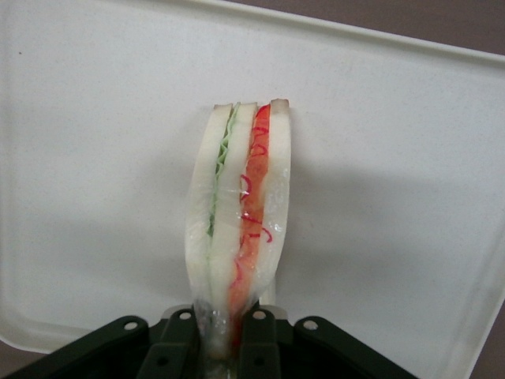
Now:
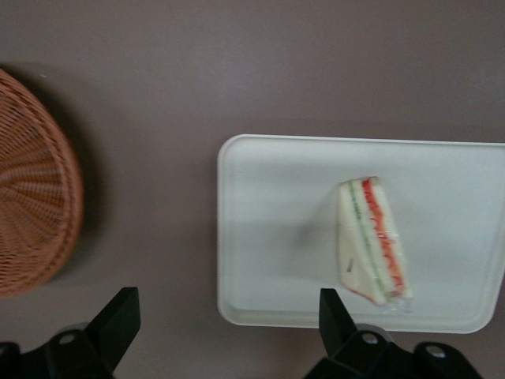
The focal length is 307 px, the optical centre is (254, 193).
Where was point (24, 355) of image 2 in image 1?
on the gripper
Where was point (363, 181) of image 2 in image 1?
[259, 108]
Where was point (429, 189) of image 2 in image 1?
[385, 145]
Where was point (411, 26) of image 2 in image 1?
out of view
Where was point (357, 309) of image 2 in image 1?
hidden
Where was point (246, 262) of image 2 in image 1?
[39, 237]
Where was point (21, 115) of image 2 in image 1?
out of view
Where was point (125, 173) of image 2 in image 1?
out of view
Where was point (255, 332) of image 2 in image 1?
hidden
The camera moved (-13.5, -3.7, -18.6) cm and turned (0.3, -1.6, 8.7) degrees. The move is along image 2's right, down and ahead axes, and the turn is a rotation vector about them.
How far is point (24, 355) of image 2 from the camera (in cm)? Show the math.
Match in image 1: it moves with the camera, so can't triangulate
Depth ≈ 10.1 cm
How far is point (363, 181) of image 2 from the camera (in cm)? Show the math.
Match in image 1: (259, 108)
Lens distortion: small
With the camera's turn undone = (259, 108) rotated by (-0.3, 1.6, -8.7) degrees = (255, 109)
Parallax in x = 255 - 363 = -108 px
Pixels from centre = 255 - 254 = 1 px
Depth = (focal length · move right - pixels from centre · move ahead) / parallax = (307 · (-13.5) - 1 · (-18.6)) / (-108) = (-4144.5 - (-18.6)) / (-108) = -4125.9 / (-108) = 38.2 cm
